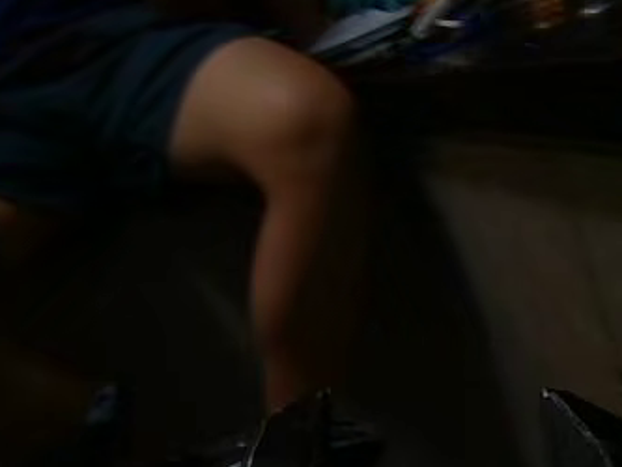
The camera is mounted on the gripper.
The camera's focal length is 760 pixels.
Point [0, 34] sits 88.4 cm from the camera.
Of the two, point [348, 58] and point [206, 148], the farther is point [348, 58].
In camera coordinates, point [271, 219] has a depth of 71.8 cm.
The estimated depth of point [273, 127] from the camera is 71.3 cm.
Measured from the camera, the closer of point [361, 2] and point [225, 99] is point [225, 99].
